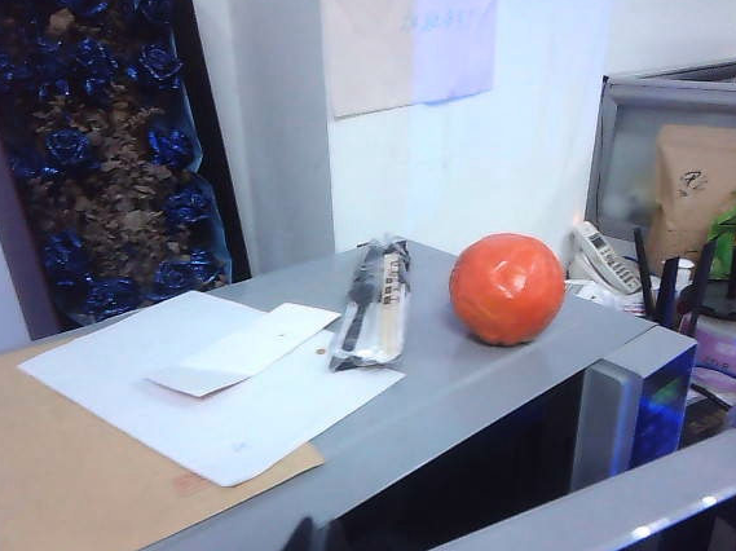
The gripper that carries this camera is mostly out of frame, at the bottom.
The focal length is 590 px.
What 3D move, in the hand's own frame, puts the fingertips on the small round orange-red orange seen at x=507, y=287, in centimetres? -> You'd move 8.8 cm to the right, 9.5 cm down and 25.9 cm forward.
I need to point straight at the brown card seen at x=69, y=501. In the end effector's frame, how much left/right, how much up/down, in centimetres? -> The in-plane displacement from the gripper axis to the brown card seen at x=69, y=501 amounts to 13.5 cm to the left and 13.8 cm down.
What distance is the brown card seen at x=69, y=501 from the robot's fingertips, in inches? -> That's about 9.1 in.
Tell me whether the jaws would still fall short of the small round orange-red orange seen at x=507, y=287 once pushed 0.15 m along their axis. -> yes
